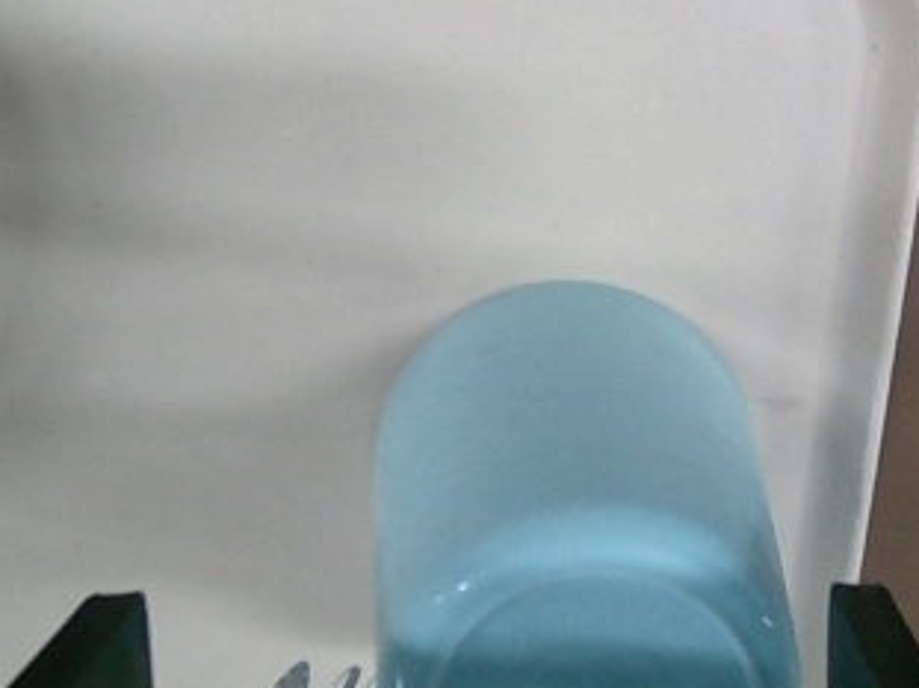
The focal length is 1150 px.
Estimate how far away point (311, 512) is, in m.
0.23
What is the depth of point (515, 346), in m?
0.20
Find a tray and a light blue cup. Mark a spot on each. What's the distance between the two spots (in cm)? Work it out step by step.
Tray: at (208, 93), depth ≈ 21.2 cm
Light blue cup: at (589, 639), depth ≈ 13.6 cm
Difference across the image ≈ 9.9 cm
Depth difference = 21.2 − 13.6 = 7.6 cm
Straight-line distance = √(difference across the image² + depth difference²) = √(9.9² + 7.6²) = 12.5 cm
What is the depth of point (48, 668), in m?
0.13
